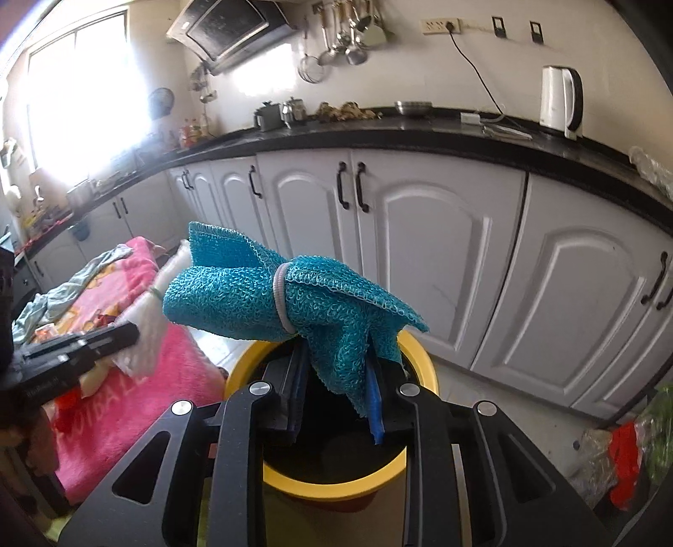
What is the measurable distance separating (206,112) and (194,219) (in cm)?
106.5

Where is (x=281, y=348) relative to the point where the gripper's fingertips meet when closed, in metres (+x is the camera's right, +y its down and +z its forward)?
(-0.079, 0.070, 0.238)

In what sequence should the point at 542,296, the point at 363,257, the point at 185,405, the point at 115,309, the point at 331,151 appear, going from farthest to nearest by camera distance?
the point at 363,257 → the point at 331,151 → the point at 542,296 → the point at 115,309 → the point at 185,405

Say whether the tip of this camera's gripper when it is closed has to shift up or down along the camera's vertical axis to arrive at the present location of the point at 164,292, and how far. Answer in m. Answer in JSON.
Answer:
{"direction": "up", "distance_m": 0.024}

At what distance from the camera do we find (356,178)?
564mm

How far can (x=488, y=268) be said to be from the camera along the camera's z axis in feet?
1.587

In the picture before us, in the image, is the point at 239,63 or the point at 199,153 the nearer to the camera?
the point at 199,153

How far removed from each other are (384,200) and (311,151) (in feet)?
0.775

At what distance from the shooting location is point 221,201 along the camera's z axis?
1.115m

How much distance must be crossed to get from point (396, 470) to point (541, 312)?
47.7 cm

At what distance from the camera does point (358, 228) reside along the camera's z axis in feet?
2.209

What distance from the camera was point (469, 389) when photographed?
685 mm

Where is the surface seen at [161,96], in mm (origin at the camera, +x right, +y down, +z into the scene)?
(-1545, -1608, 1484)

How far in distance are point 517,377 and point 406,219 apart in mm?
550

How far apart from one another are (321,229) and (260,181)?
293mm

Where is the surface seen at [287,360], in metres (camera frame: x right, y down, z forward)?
(-0.018, 0.033, 0.096)

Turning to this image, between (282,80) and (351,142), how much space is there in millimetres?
1066

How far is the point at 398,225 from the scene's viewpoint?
58.4 centimetres

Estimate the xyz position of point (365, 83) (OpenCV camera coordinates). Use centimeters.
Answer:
(13.7, -84.4, 89.7)

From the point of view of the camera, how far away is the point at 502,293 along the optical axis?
48.8 centimetres

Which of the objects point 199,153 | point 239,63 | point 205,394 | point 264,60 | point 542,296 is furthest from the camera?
point 239,63

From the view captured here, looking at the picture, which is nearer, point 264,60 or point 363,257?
point 363,257

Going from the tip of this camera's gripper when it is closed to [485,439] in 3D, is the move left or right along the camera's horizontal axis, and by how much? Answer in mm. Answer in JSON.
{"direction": "right", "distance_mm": 41}

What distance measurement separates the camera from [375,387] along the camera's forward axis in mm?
82

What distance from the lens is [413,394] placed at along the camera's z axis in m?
0.075

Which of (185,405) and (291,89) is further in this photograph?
(291,89)

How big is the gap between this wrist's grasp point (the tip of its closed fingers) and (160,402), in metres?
0.257
